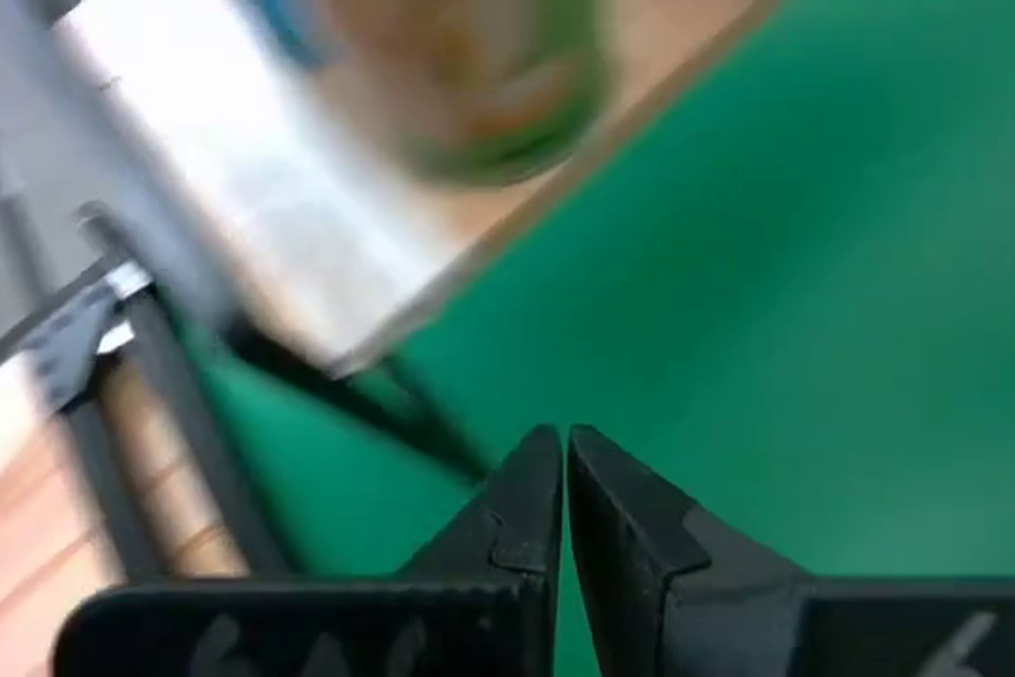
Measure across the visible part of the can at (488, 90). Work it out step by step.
Physical span ≈ 5.4 cm
Edge pixels: (373, 90), (604, 90)
Span in pixels = 604 - 373 = 231 px
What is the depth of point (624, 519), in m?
0.07
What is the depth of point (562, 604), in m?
0.25
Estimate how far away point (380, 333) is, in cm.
14.4
